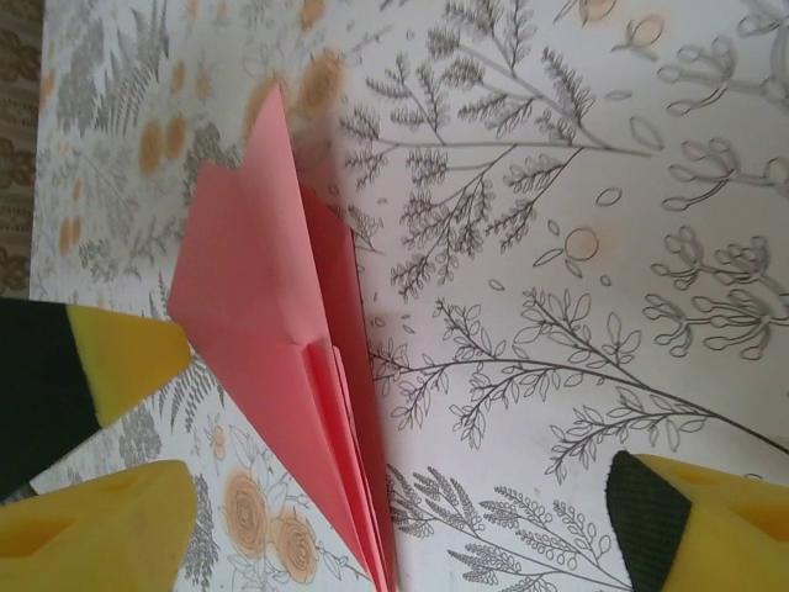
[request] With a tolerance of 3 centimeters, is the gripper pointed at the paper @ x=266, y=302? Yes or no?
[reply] No.
